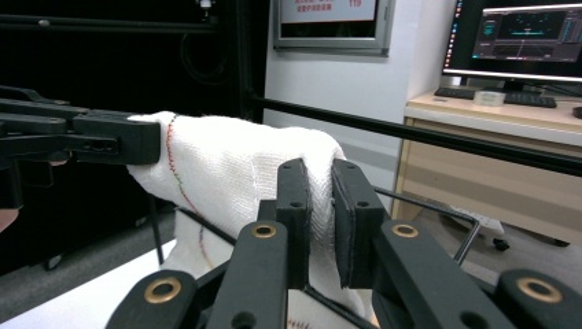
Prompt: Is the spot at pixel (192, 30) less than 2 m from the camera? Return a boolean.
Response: true

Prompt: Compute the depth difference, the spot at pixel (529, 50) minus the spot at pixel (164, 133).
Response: In this image, the spot at pixel (529, 50) is behind the spot at pixel (164, 133) by roughly 1.09 m.

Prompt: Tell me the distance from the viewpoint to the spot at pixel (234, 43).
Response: The image puts the spot at pixel (234, 43) at a depth of 1.35 m.

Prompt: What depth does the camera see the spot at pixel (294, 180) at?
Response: The spot at pixel (294, 180) lies at roughly 0.09 m from the camera.

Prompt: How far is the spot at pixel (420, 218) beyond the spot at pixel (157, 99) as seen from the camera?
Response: From the viewpoint, the spot at pixel (420, 218) is farther than the spot at pixel (157, 99) by approximately 0.42 m.

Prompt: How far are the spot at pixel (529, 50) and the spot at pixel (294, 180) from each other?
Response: From the spot at pixel (529, 50) to the spot at pixel (294, 180) it is 1.62 m.

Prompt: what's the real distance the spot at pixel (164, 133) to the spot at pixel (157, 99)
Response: Between the spot at pixel (164, 133) and the spot at pixel (157, 99), the distance is 1.32 m.

